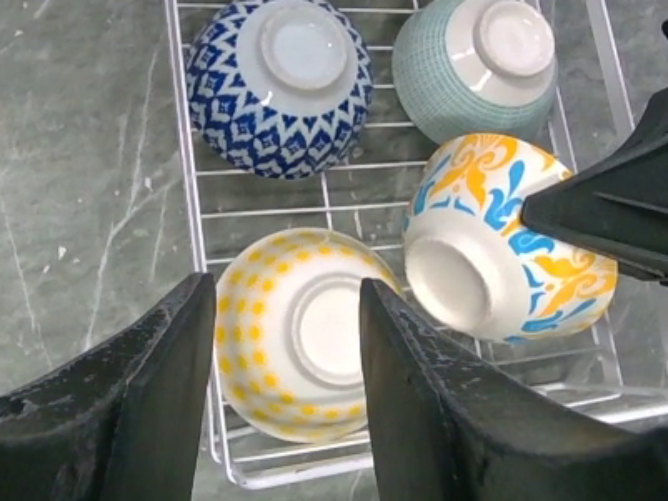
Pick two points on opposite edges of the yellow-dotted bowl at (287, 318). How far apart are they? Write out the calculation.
True size ~ 11.2 cm
Edges: (272, 435), (321, 230)
Apparent size = sqrt((321 - 272)**2 + (435 - 230)**2) = 211 px
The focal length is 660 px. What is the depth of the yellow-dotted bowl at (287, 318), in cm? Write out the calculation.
Distance = focal length * true size / apparent size = 660 * 11.2 / 211 = 35.0 cm
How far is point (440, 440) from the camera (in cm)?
6.3
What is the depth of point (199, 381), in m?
0.123
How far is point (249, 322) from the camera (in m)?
0.330
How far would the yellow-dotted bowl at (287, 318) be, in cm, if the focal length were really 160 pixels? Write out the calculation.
Distance = focal length * true size / apparent size = 160 * 11.2 / 211 = 8.5 cm
